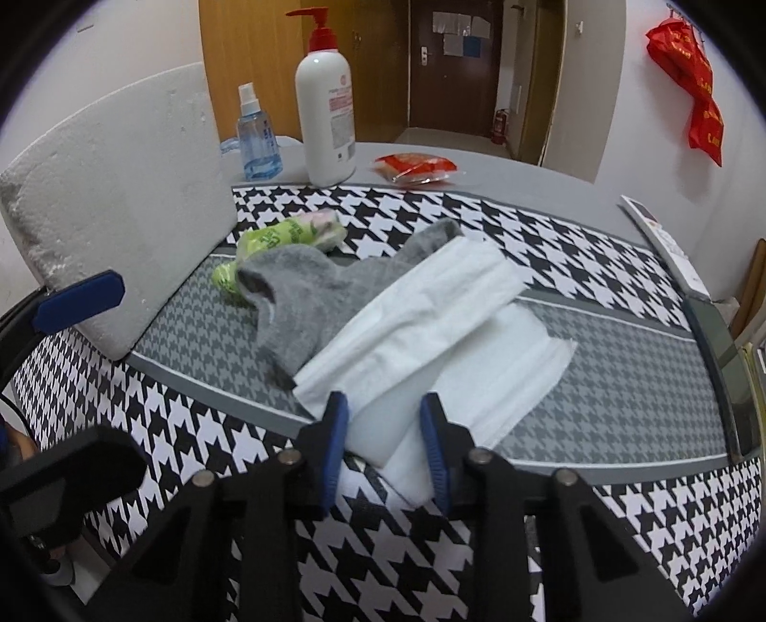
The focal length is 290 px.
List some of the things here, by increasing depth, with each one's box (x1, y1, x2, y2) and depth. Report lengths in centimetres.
1. white tissue: [294, 237, 525, 466], 12.3 cm
2. white tissue: [380, 304, 576, 506], 12.7 cm
3. gray cloth: [237, 219, 462, 377], 13.3 cm
4. green plastic packet: [212, 209, 347, 296], 18.2 cm
5. white pump bottle: [287, 7, 356, 187], 18.8 cm
6. red plastic packet: [373, 153, 459, 185], 25.3 cm
7. blue spray bottle: [237, 83, 282, 181], 29.4 cm
8. red fire extinguisher: [491, 109, 508, 144], 267.7 cm

